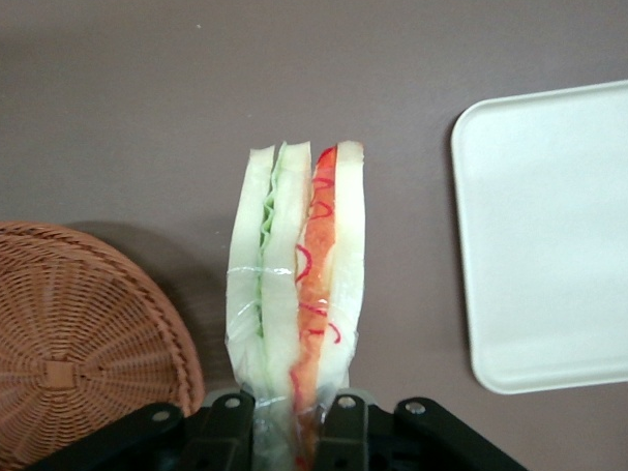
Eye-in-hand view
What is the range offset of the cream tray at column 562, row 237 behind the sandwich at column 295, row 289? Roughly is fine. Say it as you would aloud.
twenty-two centimetres

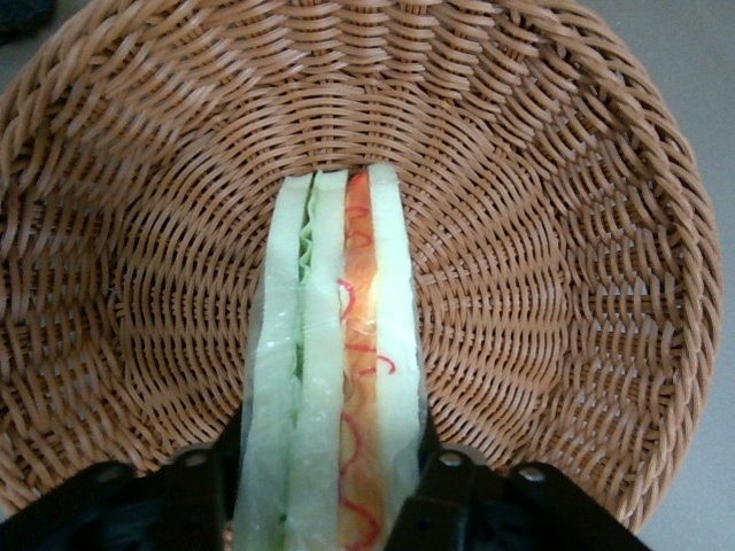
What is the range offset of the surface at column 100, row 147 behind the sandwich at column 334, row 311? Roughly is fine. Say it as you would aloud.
three centimetres

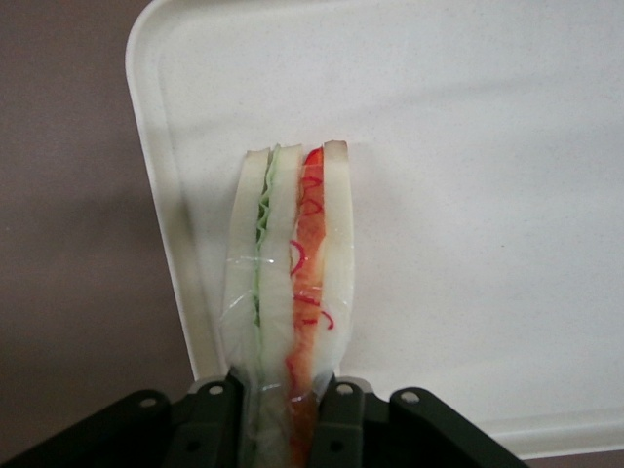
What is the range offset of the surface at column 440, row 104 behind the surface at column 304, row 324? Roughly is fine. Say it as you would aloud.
six centimetres

